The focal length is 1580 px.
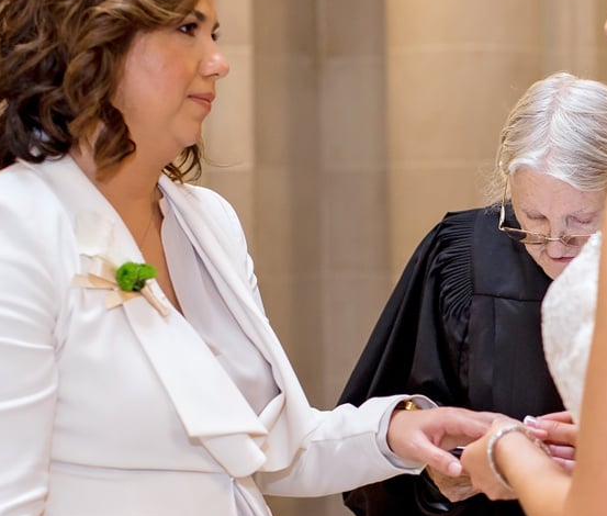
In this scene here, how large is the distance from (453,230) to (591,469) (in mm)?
1584

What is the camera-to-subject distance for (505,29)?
6949 mm

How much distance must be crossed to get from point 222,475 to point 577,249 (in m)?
1.00

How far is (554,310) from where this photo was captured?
7.12 ft

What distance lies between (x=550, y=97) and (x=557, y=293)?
3.72 feet

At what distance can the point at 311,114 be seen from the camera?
25.6 feet

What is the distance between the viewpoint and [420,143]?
7.03 meters

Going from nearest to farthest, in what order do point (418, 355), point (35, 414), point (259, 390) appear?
1. point (35, 414)
2. point (259, 390)
3. point (418, 355)

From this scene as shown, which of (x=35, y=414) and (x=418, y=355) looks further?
(x=418, y=355)

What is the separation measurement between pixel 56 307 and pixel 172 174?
649 millimetres

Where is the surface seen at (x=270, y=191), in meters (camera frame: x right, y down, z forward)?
(-0.15, -0.31, 7.38)

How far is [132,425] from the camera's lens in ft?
8.12

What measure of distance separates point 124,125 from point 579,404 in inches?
36.5

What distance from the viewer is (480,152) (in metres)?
6.93

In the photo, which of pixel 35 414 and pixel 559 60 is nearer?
pixel 35 414

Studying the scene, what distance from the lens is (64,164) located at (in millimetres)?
2610

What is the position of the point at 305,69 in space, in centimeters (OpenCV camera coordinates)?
(1, -92, 775)

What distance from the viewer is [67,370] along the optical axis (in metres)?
2.44

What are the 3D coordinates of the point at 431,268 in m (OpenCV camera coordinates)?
(0.29, 0.02, 3.50)

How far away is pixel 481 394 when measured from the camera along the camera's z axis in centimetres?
332

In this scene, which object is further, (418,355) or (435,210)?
(435,210)

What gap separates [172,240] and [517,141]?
0.81 meters

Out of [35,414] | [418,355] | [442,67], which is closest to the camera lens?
[35,414]
